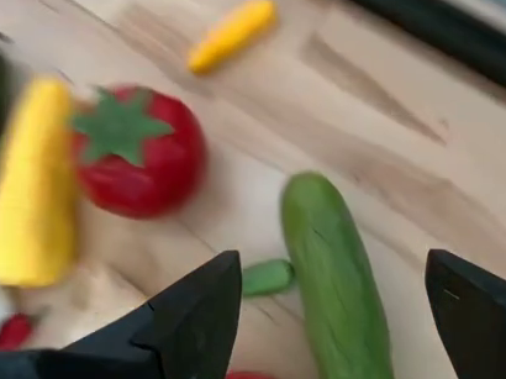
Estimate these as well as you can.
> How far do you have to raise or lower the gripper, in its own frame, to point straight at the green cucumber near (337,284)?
Down by 4.6 cm
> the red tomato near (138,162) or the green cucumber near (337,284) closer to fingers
The green cucumber
